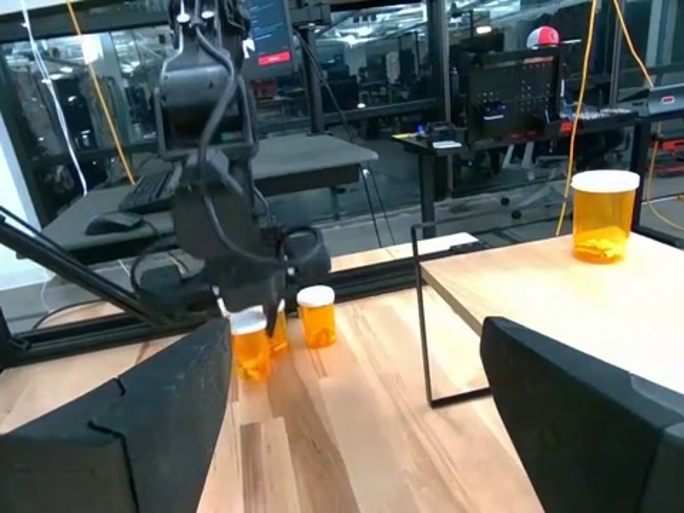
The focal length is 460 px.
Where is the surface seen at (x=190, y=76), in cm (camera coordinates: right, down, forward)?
(-11.4, -13.6, 34.0)

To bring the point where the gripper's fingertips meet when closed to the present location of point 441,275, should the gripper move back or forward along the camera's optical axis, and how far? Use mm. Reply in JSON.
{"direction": "forward", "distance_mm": 275}

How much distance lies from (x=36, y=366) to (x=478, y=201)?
3.468 metres

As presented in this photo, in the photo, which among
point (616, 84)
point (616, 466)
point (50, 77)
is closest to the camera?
point (616, 466)

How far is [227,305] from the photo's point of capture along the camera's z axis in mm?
420

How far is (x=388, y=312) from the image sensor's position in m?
0.633

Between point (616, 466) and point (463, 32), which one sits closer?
point (616, 466)

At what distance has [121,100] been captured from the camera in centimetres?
331.4

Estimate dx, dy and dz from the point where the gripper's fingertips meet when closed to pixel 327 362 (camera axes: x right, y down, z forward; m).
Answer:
(-0.023, 0.105, 0.428)

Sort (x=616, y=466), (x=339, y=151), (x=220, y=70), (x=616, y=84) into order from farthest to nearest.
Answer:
(x=616, y=84) > (x=339, y=151) > (x=220, y=70) > (x=616, y=466)

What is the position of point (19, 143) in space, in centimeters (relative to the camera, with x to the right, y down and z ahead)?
(-237.9, -83.6, 324.7)

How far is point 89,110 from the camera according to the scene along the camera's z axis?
10.815 ft

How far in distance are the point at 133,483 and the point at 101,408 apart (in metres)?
0.011

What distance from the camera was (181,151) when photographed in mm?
343

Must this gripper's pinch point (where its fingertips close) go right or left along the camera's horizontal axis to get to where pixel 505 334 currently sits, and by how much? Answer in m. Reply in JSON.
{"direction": "right", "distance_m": 0.028}

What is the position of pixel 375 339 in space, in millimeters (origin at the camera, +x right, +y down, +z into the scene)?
(41, 103, 574)

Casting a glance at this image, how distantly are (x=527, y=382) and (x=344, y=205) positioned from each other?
364.2cm

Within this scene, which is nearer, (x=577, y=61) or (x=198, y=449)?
(x=198, y=449)

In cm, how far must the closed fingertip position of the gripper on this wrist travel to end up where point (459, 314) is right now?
23.8

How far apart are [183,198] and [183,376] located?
0.983 ft

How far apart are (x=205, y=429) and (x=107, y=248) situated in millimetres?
948

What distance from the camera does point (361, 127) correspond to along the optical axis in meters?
3.655

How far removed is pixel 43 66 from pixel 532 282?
3.858 meters

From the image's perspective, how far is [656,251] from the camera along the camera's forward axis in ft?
1.259

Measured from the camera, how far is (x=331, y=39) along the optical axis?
136.04 inches

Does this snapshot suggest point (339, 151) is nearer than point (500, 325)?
No

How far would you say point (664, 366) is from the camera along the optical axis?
247 millimetres
